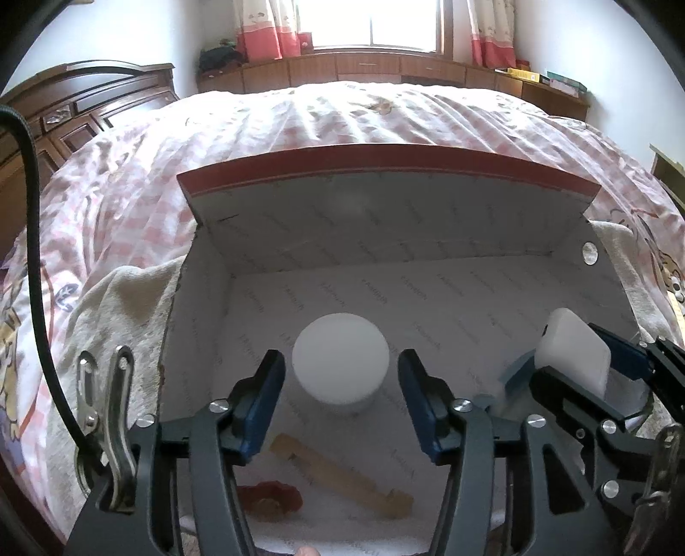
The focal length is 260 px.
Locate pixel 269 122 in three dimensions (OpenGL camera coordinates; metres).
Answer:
(-0.118, 0.264, -0.351)

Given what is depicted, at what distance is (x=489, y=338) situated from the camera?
0.487 ft

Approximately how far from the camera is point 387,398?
0.437 feet

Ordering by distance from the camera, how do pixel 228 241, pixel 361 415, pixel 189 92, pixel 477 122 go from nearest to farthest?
pixel 361 415
pixel 228 241
pixel 477 122
pixel 189 92

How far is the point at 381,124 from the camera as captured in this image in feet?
1.032

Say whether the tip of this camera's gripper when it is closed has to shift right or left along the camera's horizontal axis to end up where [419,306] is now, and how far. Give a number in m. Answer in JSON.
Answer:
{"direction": "right", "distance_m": 0.049}

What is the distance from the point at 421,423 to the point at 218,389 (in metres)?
0.117

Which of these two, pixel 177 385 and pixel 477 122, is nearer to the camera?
pixel 177 385

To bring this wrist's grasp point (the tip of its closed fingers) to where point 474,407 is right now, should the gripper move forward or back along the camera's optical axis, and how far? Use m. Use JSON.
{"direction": "back", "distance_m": 0.057}

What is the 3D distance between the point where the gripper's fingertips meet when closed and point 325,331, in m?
0.026

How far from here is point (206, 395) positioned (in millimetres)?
126

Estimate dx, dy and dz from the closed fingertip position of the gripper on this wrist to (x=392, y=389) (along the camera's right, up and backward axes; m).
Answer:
(0.027, -0.021, -0.005)

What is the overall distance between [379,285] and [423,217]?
0.173 feet

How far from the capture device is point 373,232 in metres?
0.159

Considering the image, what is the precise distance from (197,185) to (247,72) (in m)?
2.265

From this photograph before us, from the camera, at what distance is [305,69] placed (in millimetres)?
1543

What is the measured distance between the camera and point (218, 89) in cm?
152.6

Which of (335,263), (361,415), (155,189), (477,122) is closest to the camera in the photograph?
(361,415)

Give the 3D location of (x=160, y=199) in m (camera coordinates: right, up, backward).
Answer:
(-0.220, 0.105, -0.248)

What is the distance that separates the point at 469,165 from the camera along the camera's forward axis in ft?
0.387

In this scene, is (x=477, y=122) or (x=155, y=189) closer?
(x=155, y=189)

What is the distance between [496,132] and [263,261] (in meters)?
0.388

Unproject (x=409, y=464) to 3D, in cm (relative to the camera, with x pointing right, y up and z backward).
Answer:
(3.5, -9.3, -11.2)

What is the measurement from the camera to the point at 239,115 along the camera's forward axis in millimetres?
413

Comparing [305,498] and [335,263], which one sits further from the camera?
[335,263]

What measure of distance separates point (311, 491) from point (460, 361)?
112mm

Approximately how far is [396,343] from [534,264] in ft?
0.470
